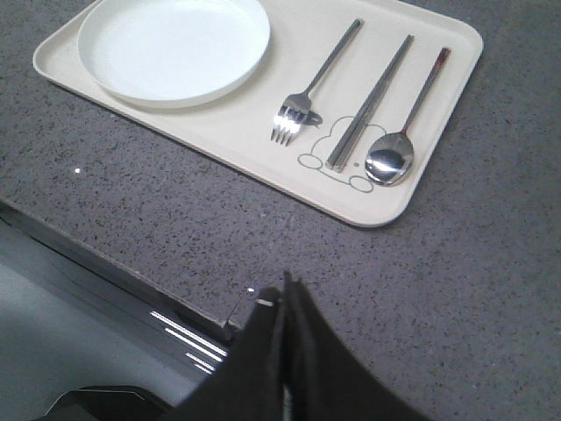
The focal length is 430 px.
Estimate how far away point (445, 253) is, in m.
0.322
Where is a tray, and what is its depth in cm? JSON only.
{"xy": [229, 127], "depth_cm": 38.4}
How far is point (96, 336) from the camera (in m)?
1.071
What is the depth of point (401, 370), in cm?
27.9
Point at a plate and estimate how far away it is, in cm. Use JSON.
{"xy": [159, 53], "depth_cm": 43.0}
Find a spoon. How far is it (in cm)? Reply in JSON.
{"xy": [390, 153], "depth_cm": 35.9}
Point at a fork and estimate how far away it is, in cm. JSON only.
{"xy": [293, 113], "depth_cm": 38.9}
